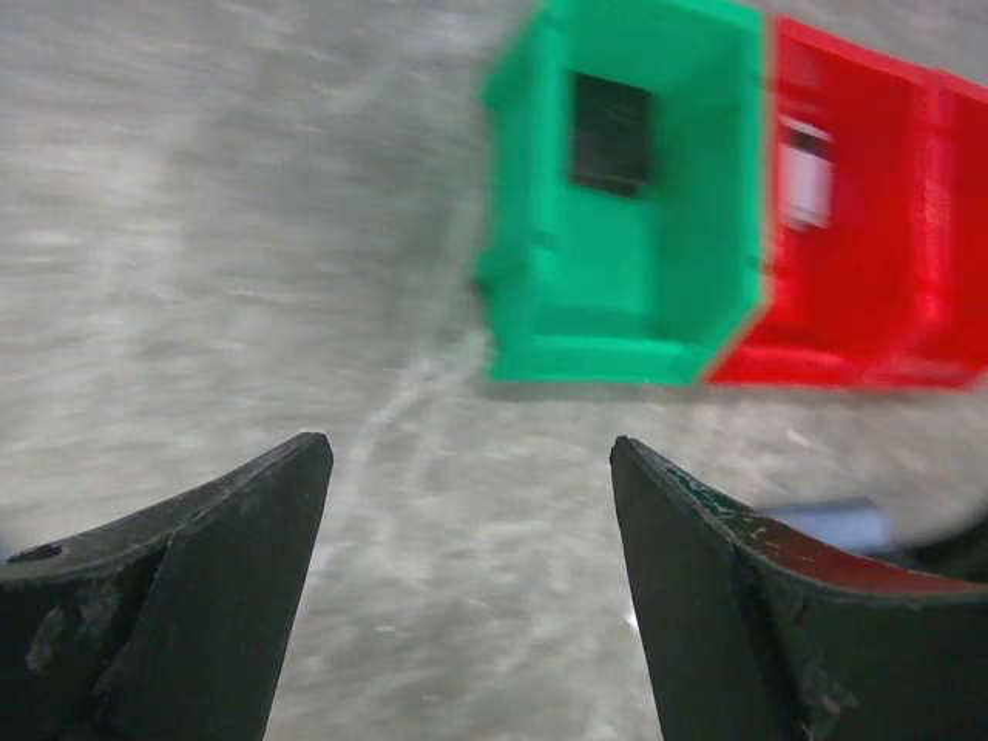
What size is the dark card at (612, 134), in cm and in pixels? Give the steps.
True size ≈ 6.1 cm
Opposite edges: (609, 193), (615, 82)
Size in pixels = √((615 - 609)² + (193 - 82)²) = 111 px
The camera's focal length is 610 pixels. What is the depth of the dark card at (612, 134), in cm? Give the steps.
Depth = focal length · true size / size in pixels = 610 · 6.1 / 111 = 33.5 cm
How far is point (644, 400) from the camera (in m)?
0.352
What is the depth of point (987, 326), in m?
0.399
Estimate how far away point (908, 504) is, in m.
0.440
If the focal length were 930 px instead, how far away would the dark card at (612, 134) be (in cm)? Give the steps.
Depth = focal length · true size / size in pixels = 930 · 6.1 / 111 = 51.1 cm
